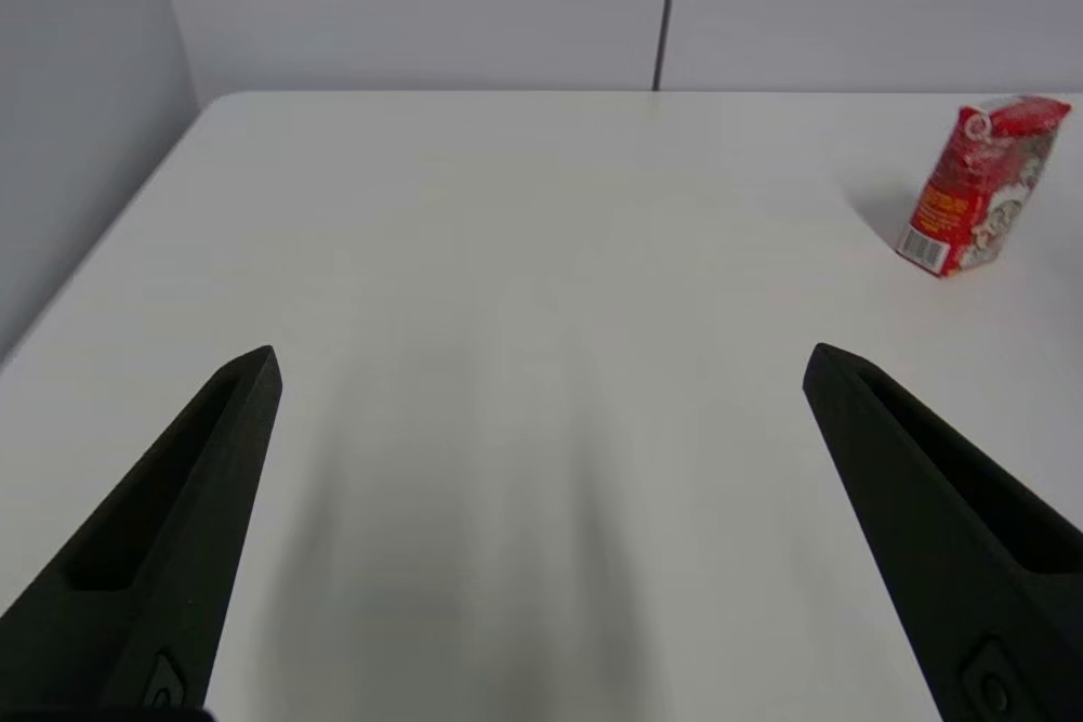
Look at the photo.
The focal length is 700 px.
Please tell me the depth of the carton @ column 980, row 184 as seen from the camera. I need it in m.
0.358 metres
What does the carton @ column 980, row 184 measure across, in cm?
5.4 centimetres
